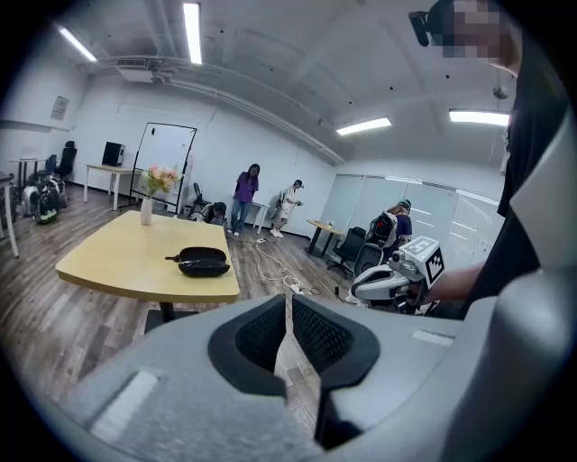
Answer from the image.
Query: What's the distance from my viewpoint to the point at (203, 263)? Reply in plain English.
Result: The point at (203, 263) sits 0.42 metres from the camera.
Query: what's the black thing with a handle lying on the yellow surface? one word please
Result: pan
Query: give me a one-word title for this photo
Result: workspace
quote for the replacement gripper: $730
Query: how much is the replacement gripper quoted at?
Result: $730
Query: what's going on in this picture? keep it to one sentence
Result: a wide fisheye view from a gripper shows a large room with a yellow table holding a black pan and a vase of flowers, while several people stand or sit around the space.
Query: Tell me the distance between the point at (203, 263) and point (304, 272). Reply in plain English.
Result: Point (304, 272) lies at a distance from the point at (203, 263) of about 2.13 metres.
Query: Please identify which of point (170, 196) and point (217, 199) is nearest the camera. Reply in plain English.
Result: Of point (170, 196) and point (217, 199), the one in front from the camera's view is point (170, 196).
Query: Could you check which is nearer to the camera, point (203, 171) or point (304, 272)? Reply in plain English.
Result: Looking at point (203, 171) and point (304, 272), the camera sits closer to point (304, 272).
